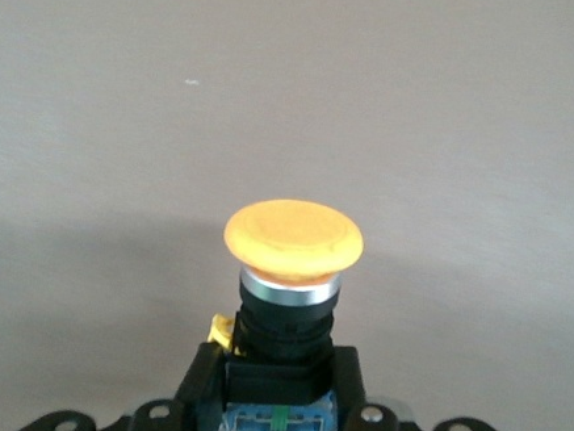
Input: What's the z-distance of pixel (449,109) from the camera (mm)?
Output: 271mm.
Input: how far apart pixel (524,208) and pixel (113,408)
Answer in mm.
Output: 234mm.
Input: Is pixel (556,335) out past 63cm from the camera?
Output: No.
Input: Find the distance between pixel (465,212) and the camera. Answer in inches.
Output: 10.6in.
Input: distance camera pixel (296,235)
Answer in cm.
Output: 13.7cm.
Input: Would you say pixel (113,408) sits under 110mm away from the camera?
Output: No.
